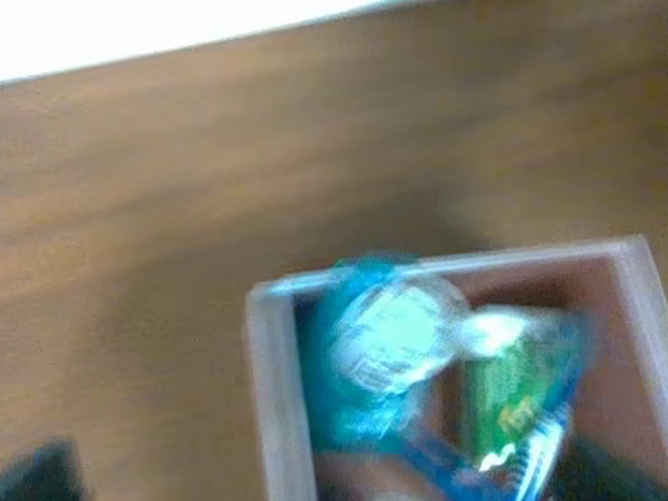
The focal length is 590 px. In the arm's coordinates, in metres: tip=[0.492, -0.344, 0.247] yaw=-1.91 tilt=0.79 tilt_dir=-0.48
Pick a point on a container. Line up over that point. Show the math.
Container: pixel (282, 458)
Spot straight below the gripper: (259, 458)
Gap right in the image ≈ 0.006 m
Gap up in the image ≈ 0.000 m
Image right, in the arm's axes = (cos(yaw), sin(yaw)) = (cos(-1.91), sin(-1.91)) = (-0.333, -0.943)
Image up, in the arm's axes = (-sin(yaw), cos(yaw)) = (0.943, -0.333)
Move = gap right × image right + gap up × image up = 0.006 × (-0.333, -0.943) + 0.000 × (0.943, -0.333) = (-0.002, -0.006) m
Target = tip + move = (0.492, -0.344) + (-0.002, -0.006) = (0.490, -0.350) m
Length of the move = √((-0.002)² + (-0.006)²) = 0.006 m
Lined up to begin with (within 0.02 m)? 0.006 < 0.02, so yes
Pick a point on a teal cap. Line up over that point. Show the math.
Teal cap: pixel (372, 342)
Spot straight below the gripper: (259, 458)
Gap right in the image ≈ 0.025 m
Gap up in the image ≈ 0.034 m
Image right, in the arm's axes = (cos(yaw), sin(yaw)) = (cos(-1.91), sin(-1.91)) = (-0.333, -0.943)
Image up, in the arm's axes = (-sin(yaw), cos(yaw)) = (0.943, -0.333)
Move = gap right × image right + gap up × image up = 0.025 × (-0.333, -0.943) + 0.034 × (0.943, -0.333) = (0.024, -0.035) m
Target = tip + move = (0.492, -0.344) + (0.024, -0.035) = (0.516, -0.379) m
Length of the move = √(0.024² + (-0.035)²) = 0.042 m
Lined up to begin with (within 0.02 m)? 0.042 ≥ 0.02, so no
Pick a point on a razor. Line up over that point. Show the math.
Razor: pixel (444, 465)
Spot straight below the gripper: (259, 458)
Gap right in the image ≈ 0.107 m
Gap up in the image ≈ -0.004 m
Image right, in the arm's axes = (cos(yaw), sin(yaw)) = (cos(-1.91), sin(-1.91)) = (-0.333, -0.943)
Image up, in the arm's axes = (-sin(yaw), cos(yaw)) = (0.943, -0.333)
Move = gap right × image right + gap up × image up = 0.107 × (-0.333, -0.943) + (-0.004) × (0.943, -0.333) = (-0.039, -0.100) m
Target = tip + move = (0.492, -0.344) + (-0.039, -0.100) = (0.453, -0.444) m
Length of the move = √((-0.039)² + (-0.100)²) = 0.107 m
Lined up to begin with (within 0.02 m)? 0.107 ≥ 0.02, so no
